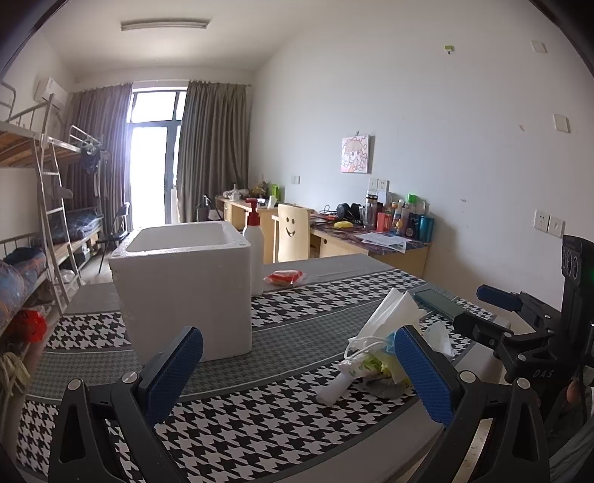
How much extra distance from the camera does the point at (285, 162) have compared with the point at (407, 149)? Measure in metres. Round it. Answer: Around 1.3m deeper.
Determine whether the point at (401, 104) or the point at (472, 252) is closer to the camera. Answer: It's the point at (472, 252).
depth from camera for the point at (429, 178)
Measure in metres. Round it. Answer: I'd say 1.2m.
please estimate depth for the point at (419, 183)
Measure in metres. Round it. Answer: Close to 1.2m.
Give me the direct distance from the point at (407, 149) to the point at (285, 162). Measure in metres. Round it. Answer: That's roughly 1.6m.
